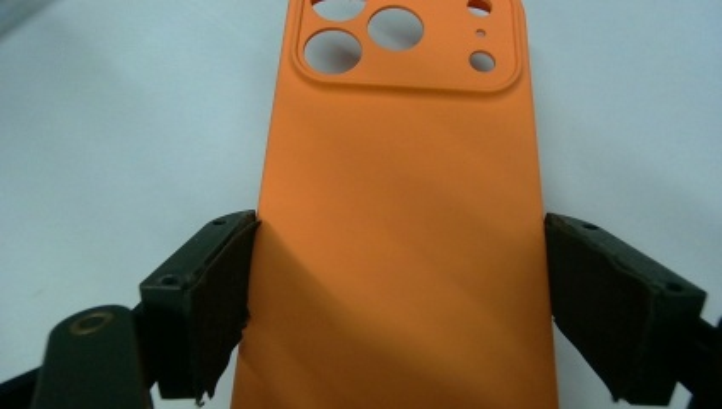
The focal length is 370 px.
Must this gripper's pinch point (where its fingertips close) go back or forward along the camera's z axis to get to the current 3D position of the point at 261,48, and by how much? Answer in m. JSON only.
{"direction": "forward", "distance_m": 0.037}

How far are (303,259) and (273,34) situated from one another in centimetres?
10.9

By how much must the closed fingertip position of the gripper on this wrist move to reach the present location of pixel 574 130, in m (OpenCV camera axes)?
(0.069, -0.033, 0.021)

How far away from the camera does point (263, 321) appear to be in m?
0.080

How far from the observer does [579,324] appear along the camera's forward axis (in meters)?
0.074

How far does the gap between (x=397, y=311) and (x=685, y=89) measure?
142mm

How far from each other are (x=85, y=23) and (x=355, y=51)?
0.120 meters

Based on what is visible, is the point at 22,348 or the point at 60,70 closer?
the point at 22,348

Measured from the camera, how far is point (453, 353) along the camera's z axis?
0.253 ft

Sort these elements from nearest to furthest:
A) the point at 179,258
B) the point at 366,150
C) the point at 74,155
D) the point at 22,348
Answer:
the point at 179,258 → the point at 366,150 → the point at 22,348 → the point at 74,155

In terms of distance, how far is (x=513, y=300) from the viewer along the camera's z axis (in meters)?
0.080

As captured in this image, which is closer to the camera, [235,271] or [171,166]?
[235,271]

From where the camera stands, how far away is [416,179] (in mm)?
87

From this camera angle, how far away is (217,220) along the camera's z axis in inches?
3.26

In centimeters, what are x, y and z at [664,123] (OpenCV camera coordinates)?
(11.0, -2.9, 13.2)

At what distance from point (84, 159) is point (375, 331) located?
0.129 meters

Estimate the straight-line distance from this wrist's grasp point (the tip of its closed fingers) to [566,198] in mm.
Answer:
63

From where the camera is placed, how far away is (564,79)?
140 mm

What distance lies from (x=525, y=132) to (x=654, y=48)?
3.94 inches

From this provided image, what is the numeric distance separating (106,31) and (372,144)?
5.55 inches

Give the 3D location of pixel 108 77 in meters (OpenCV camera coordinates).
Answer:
(-0.102, -0.051, 0.148)

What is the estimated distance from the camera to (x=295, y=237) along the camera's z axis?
84 mm

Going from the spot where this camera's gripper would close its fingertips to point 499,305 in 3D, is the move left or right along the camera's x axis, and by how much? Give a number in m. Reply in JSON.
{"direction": "right", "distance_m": 0.021}

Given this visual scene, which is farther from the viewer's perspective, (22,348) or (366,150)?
(22,348)

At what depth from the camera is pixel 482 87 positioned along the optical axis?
0.302ft

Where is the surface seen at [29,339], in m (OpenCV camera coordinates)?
(-0.106, 0.043, 0.118)

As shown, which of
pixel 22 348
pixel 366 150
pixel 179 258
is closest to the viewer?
pixel 179 258
